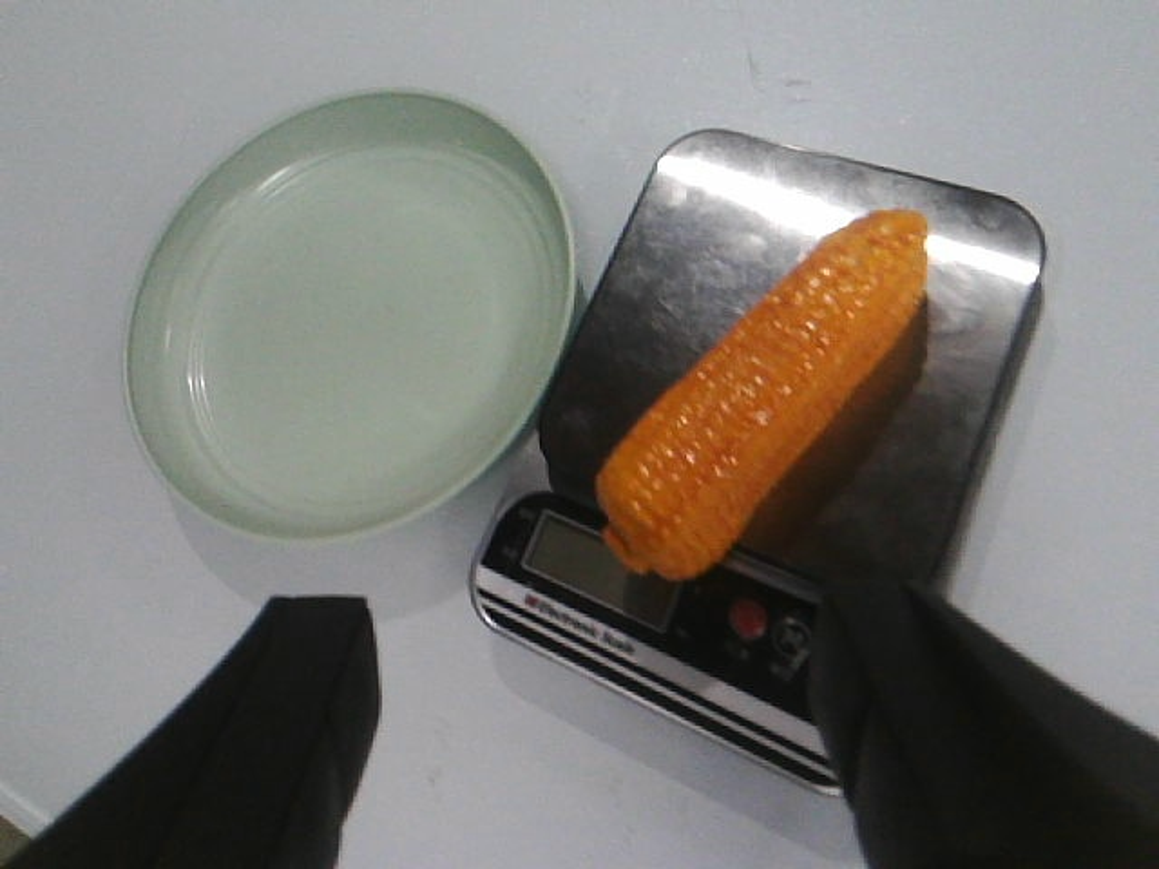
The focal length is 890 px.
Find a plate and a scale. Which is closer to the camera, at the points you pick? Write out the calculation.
Plate: pixel (352, 312), depth ≈ 38.1 cm
Scale: pixel (710, 650), depth ≈ 28.6 cm
Depths: 28.6 < 38.1
Answer: scale
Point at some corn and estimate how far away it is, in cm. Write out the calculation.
Position in the image: (681, 487)
Edge pixels: (622, 559), (906, 212)
Apparent size = √((906 - 622)² + (559 - 212)²) = 448 px
Actual size ≈ 13.4 cm
Depth = focal length · actual size / apparent size = 890 · 13.4 / 448 = 26.6 cm
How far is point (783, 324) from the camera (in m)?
0.260
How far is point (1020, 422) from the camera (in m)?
0.307
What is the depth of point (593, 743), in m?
0.308
